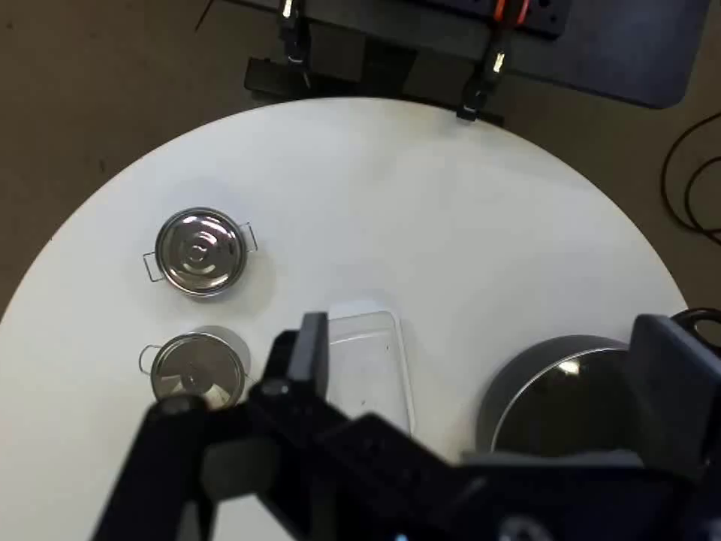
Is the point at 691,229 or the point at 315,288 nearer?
the point at 315,288

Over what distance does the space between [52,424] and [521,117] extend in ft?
4.19

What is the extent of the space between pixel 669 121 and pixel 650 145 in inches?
3.12

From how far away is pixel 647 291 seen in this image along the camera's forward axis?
660 mm

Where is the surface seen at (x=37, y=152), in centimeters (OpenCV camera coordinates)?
(-84.1, -30.7, 146.5)

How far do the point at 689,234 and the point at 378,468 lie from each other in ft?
5.50

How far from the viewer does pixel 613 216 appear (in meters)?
0.65

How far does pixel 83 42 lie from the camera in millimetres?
1435

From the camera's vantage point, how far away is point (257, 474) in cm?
11.4

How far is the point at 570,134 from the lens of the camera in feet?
4.83

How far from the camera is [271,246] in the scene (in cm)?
66.2

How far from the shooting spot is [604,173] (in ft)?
4.86

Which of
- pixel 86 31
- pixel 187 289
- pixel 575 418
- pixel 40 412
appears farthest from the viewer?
pixel 86 31

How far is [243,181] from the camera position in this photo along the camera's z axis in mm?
656

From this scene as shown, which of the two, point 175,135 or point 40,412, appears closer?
point 40,412

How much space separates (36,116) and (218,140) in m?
1.08

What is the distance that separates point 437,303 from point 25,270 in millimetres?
1292

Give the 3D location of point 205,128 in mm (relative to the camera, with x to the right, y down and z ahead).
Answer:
(-182, -166, 653)

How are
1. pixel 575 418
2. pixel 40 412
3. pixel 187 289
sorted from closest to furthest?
pixel 575 418
pixel 187 289
pixel 40 412

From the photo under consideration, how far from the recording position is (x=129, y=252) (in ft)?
2.19

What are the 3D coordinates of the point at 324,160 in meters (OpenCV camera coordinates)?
(-0.042, -0.130, 0.652)

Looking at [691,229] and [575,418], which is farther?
[691,229]

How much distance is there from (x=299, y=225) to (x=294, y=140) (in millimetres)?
99
